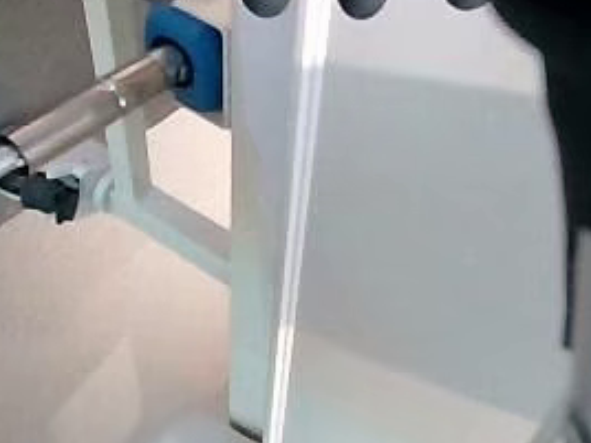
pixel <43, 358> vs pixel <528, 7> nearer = pixel <528, 7>
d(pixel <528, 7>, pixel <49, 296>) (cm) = 85.3
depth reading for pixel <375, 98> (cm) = 19.9
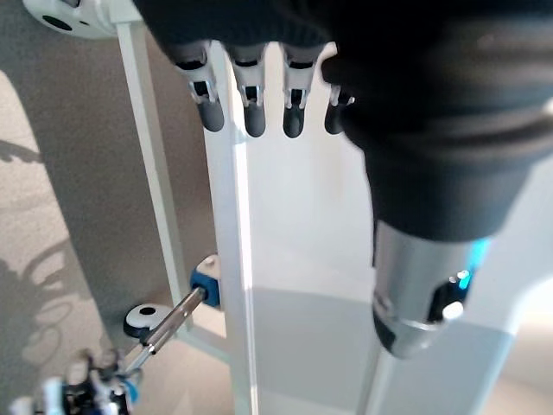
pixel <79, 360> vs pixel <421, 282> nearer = pixel <421, 282>
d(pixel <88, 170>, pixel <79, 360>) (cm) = 46.2
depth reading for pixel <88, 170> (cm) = 53.5
